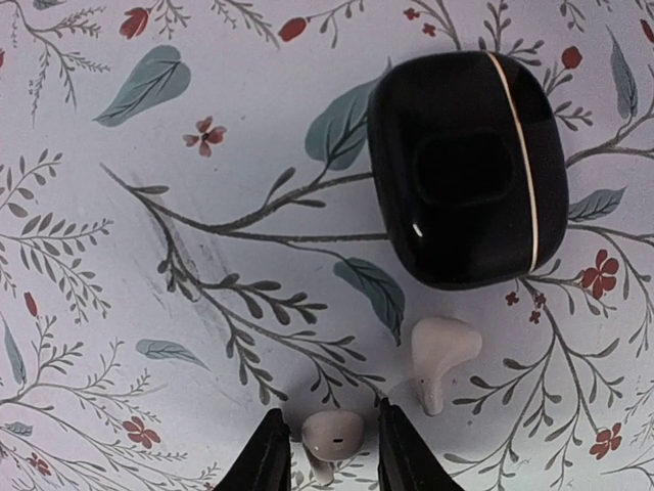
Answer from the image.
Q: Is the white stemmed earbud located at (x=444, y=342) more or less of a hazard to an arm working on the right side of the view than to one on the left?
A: more
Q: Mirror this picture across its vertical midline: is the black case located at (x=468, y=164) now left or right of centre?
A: left
